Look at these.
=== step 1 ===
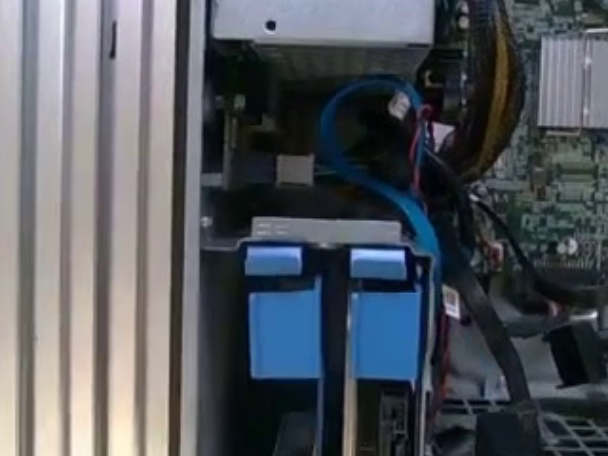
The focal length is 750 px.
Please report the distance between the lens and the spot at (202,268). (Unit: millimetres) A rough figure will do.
About 219 mm.
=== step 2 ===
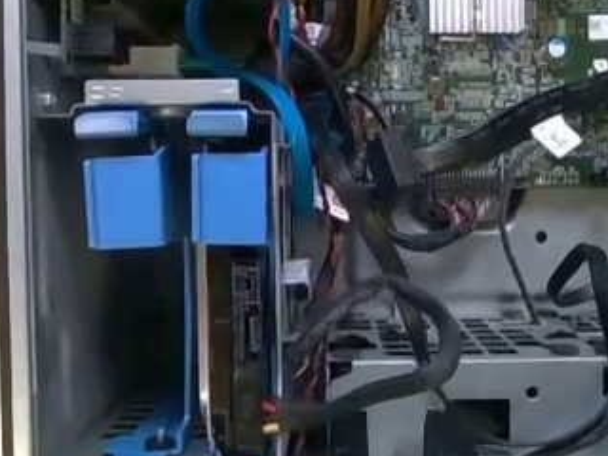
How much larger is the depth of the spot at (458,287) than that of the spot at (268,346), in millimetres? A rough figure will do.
About 133 mm.
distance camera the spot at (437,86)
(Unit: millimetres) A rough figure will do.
About 342 mm.
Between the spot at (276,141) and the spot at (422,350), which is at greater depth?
The spot at (422,350).
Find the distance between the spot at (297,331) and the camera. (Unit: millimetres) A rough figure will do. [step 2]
About 259 mm.
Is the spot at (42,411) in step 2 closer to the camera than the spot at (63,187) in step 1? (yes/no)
Yes.
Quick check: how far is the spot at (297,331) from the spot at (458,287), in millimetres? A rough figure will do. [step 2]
About 129 mm.
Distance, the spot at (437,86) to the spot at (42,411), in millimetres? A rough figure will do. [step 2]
About 216 mm.
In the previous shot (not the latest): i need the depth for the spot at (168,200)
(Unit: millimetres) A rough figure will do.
About 387 mm.
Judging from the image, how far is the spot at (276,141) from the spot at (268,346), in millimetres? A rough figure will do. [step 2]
About 62 mm.
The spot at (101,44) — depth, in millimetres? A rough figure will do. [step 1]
About 384 mm.
